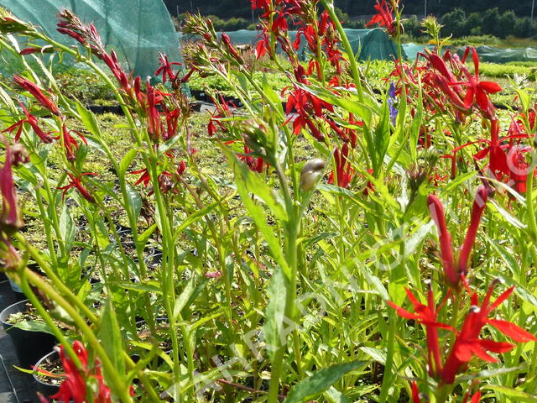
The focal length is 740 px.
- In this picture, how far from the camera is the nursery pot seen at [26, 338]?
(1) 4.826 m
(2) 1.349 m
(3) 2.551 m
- (2) 1.349 m
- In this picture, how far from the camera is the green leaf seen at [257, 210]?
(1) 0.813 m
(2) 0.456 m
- (2) 0.456 m
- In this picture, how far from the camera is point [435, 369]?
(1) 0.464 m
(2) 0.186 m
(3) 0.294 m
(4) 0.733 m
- (1) 0.464 m
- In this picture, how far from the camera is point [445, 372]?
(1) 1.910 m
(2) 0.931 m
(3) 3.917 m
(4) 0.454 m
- (4) 0.454 m
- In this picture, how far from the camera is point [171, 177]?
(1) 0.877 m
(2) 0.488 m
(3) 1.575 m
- (1) 0.877 m
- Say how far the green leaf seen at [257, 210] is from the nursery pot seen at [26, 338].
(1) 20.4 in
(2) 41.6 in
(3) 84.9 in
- (2) 41.6 in
